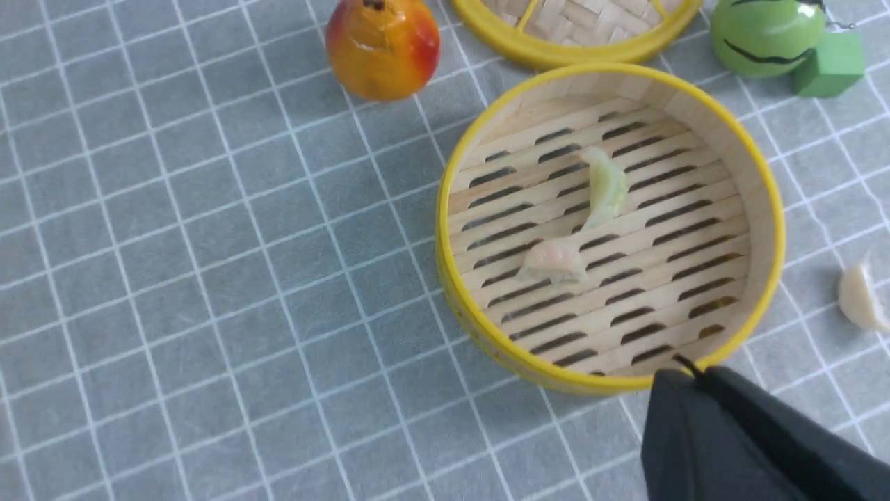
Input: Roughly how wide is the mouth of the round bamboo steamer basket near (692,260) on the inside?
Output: 20.8 centimeters.
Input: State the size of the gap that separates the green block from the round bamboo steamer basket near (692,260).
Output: 9.8 centimeters.
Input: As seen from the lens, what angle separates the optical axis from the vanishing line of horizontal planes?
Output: 77°.
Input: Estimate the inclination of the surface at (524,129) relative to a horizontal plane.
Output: 8°.
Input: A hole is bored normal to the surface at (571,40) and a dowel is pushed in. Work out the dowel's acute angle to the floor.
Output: 81°.
